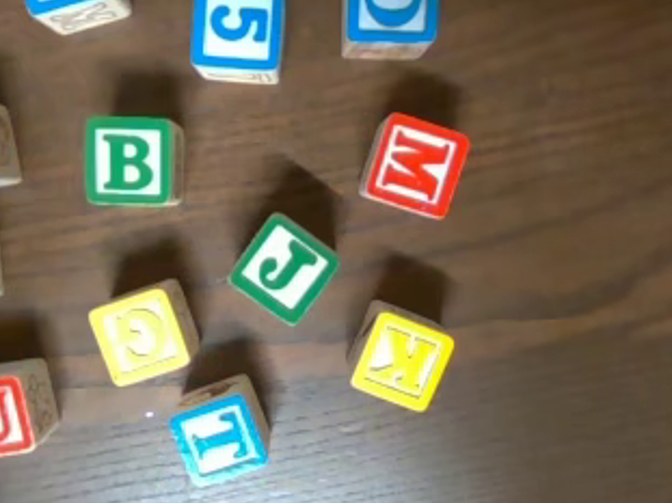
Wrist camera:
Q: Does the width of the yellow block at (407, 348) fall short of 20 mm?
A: no
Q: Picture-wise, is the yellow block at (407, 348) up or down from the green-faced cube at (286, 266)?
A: down
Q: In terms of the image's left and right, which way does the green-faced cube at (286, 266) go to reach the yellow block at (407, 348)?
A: right
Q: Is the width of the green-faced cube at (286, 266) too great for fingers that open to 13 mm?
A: yes
